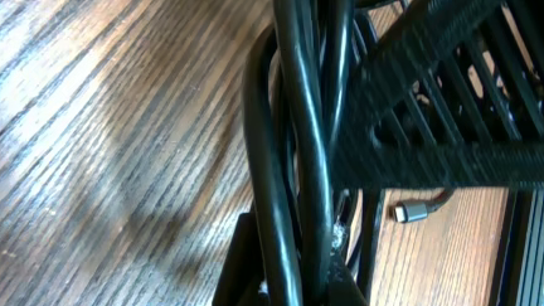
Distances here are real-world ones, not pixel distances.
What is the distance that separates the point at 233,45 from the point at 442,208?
0.179 meters

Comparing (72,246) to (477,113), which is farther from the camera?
(72,246)

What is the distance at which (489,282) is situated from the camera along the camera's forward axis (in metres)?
0.305

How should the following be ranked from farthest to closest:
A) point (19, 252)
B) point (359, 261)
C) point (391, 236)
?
1. point (391, 236)
2. point (359, 261)
3. point (19, 252)

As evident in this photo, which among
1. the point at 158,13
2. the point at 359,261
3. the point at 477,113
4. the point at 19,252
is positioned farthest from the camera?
the point at 359,261

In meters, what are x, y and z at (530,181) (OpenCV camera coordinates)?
(0.049, 0.006, 0.073)

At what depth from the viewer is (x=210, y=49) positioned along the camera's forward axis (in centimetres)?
14.6

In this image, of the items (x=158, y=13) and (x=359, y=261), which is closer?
(x=158, y=13)

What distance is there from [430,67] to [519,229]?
0.309 m

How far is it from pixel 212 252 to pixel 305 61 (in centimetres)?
9.5

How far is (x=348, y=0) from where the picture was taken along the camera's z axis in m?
0.078

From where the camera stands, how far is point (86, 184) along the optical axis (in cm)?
12.1

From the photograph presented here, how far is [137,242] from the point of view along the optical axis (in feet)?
0.429

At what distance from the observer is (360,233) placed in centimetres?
19.1

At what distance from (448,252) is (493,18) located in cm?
22.8

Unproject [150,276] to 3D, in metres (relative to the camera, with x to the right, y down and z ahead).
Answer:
(-0.037, 0.038, 0.133)

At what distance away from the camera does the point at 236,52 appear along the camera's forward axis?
0.154 meters

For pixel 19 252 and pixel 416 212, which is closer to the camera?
pixel 19 252

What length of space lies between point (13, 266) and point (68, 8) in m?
0.069

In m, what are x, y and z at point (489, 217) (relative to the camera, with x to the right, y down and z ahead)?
(0.169, 0.050, 0.306)

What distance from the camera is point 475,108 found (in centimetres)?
7.2

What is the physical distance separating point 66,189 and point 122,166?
1.6 cm

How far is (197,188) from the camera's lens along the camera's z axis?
0.144 m
